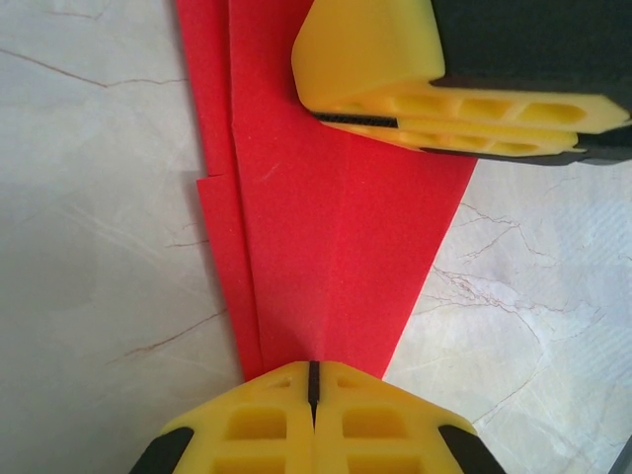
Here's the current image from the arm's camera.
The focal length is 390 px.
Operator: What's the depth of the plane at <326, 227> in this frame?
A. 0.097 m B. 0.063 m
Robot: A
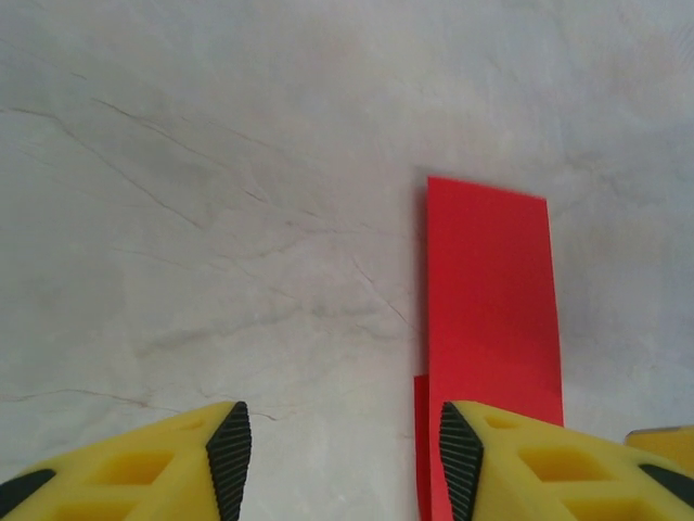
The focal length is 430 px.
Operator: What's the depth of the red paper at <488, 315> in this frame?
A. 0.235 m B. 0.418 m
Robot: A
